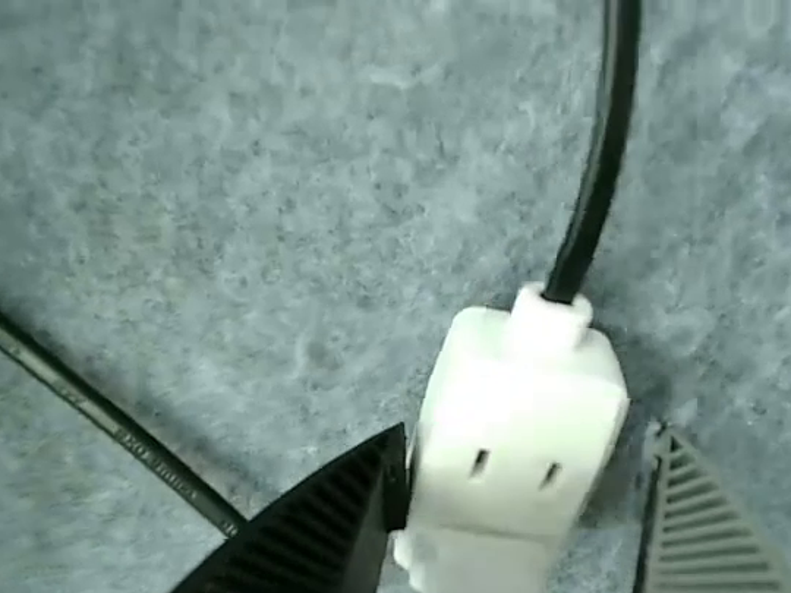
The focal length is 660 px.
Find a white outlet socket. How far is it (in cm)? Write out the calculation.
Position in the image: (522, 425)
Endpoints: (491, 530), (553, 304)
Apparent size = sqrt((553 - 491)^2 + (530 - 304)^2) = 234 px
Actual size ≈ 4.0 cm
Depth = focal length * actual size / apparent size = 660 * 4.0 / 234 = 11.3 cm
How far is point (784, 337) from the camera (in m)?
0.123
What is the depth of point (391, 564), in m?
0.147
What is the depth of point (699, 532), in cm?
9.3
